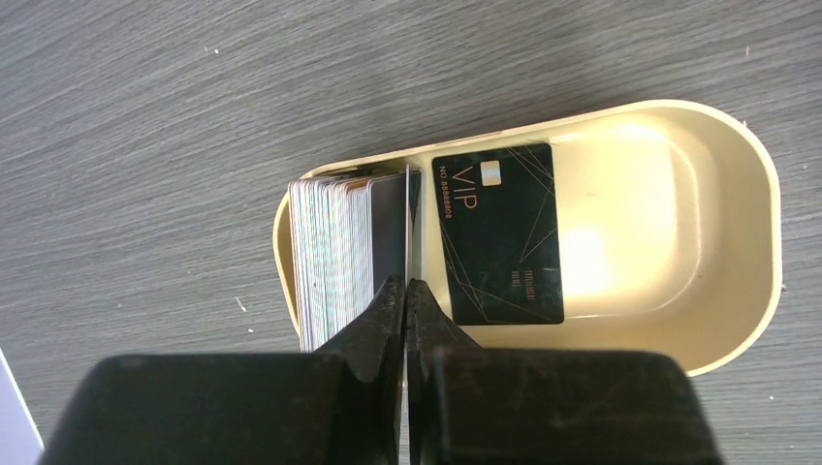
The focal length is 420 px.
| object length the black card at pixel (491, 183) | 0.083 metres. |
| the black card at pixel (491, 183) span across | 0.052 metres. |
